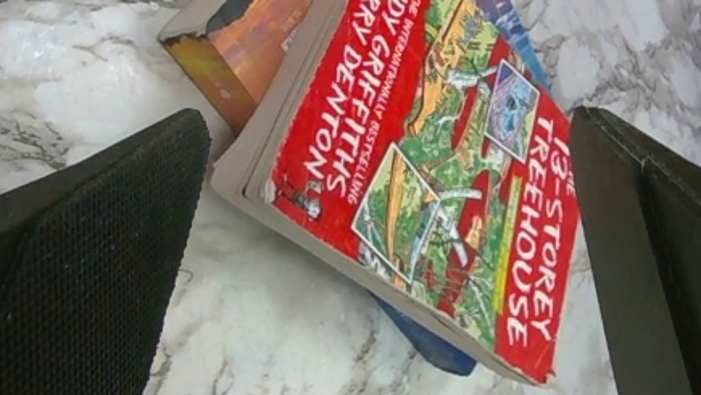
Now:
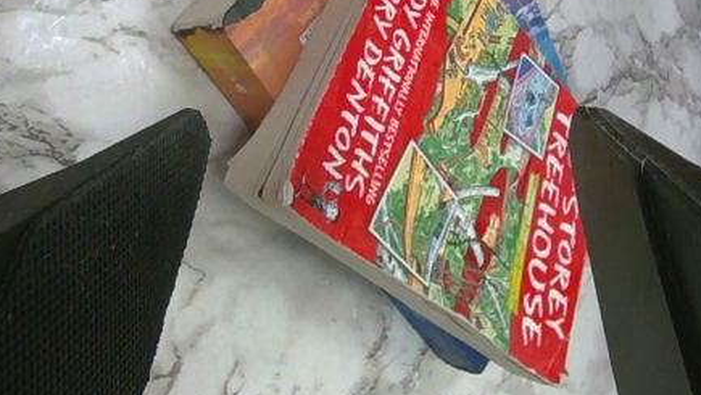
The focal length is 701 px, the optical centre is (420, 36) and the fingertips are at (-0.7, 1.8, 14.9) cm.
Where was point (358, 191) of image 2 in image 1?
[340, 190]
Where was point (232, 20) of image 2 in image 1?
[216, 27]
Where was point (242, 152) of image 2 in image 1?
[227, 154]
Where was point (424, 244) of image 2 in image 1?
[407, 243]
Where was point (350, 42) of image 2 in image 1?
[329, 47]
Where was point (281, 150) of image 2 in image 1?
[263, 151]
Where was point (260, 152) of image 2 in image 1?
[243, 154]
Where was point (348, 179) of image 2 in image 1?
[330, 179]
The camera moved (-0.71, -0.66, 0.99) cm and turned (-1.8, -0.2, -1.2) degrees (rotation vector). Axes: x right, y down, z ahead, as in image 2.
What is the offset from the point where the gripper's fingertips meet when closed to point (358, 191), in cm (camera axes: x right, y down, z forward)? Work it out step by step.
In image 1: (340, 190)
Lens distortion: small
Corrected for the turn = (340, 190) rotated by (1.8, 0.2, 1.2) degrees = (340, 165)
Shift in y = 165 − 191 = -26 px
Pixels from centre = 165 − 36 = 129 px
Depth = (focal length × move down − pixels from centre × move ahead) / shift = (701 × (-0.66) − 129 × 0.99) / (-26) = (-462.66 − 127.71) / (-26) = -590.37 / (-26) = 22.7 cm
Right of the camera = (x − centre x) × depth / focal length = (358 − 420) × 22.7 / 701 = -2.0 cm
Down from the camera = (y − centre y) × depth / focal length = (191 − 36) × 22.7 / 701 = 5.0 cm
Offset = (right, down, depth) − fingertips = (-2.0, 5.0, 22.7) − (-0.7, 1.8, 14.9) = (-1.3, 3.2, 7.8) cm
Would the fingertips close on that exact spot? no
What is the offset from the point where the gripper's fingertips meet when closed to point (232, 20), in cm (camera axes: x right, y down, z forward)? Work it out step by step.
In image 1: (216, 27)
Lens distortion: small
Corrected for the turn = (216, 27) rotated by (1.8, 0.2, 1.2) degrees = (219, 1)
Shift in y = 1 − 20 = -19 px
Pixels from centre = 1 − 36 = -35 px
Depth = (focal length × move down − pixels from centre × move ahead) / shift = (701 × (-0.66) − (-35) × 0.99) / (-19) = (-462.66 − (-34.65)) / (-19) = -428.01 / (-19) = 22.5 cm
Right of the camera = (x − centre x) × depth / focal length = (232 − 420) × 22.5 / 701 = -6.0 cm
Down from the camera = (y − centre y) × depth / focal length = (20 − 36) × 22.5 / 701 = -0.5 cm
Offset = (right, down, depth) − fingertips = (-6.0, -0.5, 22.5) − (-0.7, 1.8, 14.9) = (-5.3, -2.3, 7.6) cm
Would the fingertips close on that exact spot? no
